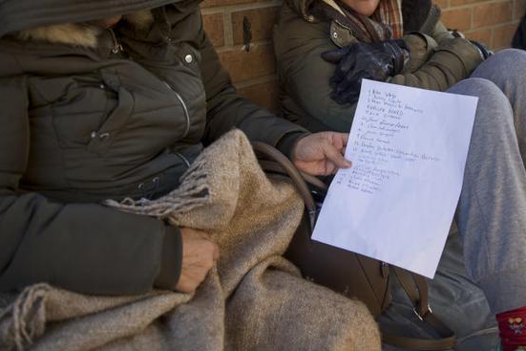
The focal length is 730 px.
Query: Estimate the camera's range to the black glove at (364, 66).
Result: 54.7 in from the camera.
